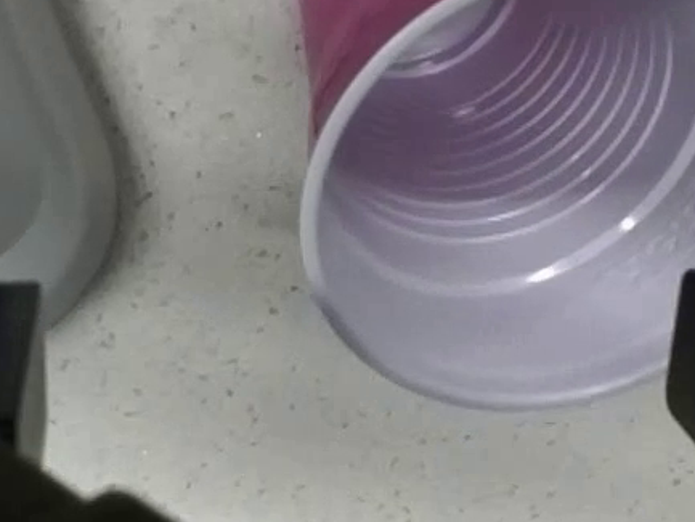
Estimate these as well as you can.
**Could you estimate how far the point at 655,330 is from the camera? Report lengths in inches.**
9.6 in

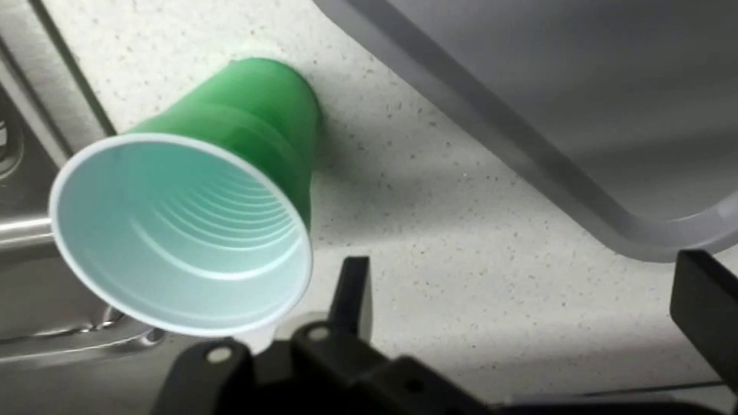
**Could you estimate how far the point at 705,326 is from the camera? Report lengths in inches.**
5.3 in

